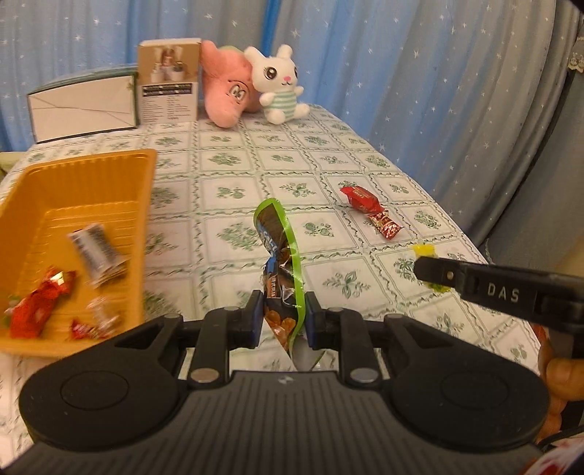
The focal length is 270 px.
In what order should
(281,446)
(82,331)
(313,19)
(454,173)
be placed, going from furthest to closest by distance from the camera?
1. (454,173)
2. (313,19)
3. (82,331)
4. (281,446)

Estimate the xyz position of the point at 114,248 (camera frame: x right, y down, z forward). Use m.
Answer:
(-0.178, 0.018, 0.244)

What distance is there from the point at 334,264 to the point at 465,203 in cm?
106.2

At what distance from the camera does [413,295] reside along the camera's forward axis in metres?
0.289

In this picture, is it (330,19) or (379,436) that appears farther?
(330,19)

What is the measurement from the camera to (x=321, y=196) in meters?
0.407

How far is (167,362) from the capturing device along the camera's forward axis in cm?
7.0

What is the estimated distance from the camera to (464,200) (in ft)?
3.378

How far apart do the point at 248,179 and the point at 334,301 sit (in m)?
0.228

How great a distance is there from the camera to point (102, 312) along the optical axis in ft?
0.650

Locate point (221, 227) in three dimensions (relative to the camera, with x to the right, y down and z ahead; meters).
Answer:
(-0.076, -0.004, 0.322)

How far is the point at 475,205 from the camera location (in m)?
1.012

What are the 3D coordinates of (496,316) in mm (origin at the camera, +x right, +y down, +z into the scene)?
(289, 116, 275)

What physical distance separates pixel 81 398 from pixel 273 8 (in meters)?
0.832

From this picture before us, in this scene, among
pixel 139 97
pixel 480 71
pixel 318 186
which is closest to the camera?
pixel 318 186

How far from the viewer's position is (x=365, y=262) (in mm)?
317

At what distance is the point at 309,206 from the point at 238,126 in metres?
0.286

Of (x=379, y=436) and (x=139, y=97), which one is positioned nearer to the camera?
(x=379, y=436)

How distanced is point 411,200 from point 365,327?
42.2cm

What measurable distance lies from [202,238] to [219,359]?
25.1 centimetres

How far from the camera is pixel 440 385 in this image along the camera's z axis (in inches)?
1.97

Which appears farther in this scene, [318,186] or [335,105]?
[335,105]

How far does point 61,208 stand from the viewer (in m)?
0.289
